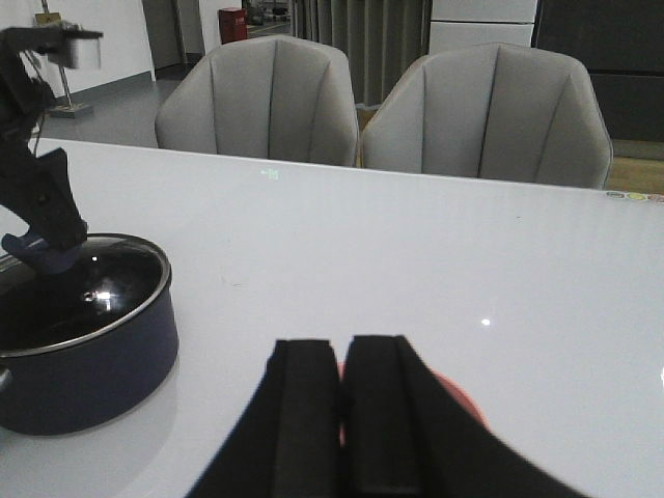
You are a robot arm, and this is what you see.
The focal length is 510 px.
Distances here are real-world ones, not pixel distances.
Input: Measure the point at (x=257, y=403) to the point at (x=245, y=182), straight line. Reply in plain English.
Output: Measured in 3D, the distance from the point at (x=257, y=403) to the point at (x=245, y=182) is 30.0 in.
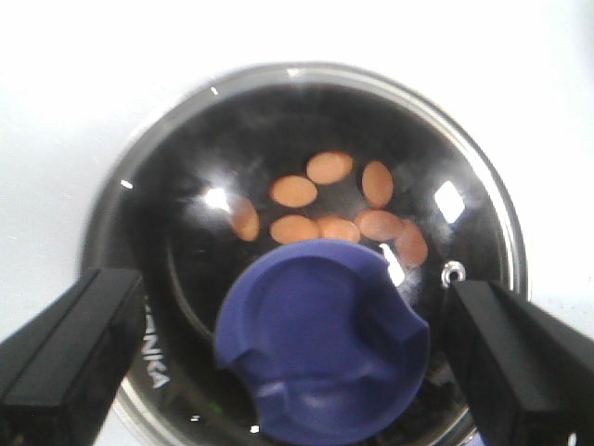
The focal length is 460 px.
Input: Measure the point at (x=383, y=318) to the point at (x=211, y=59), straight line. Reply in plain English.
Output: Measured in 3D, the distance from the point at (x=383, y=318) to the point at (x=211, y=59) is 6.7 in.
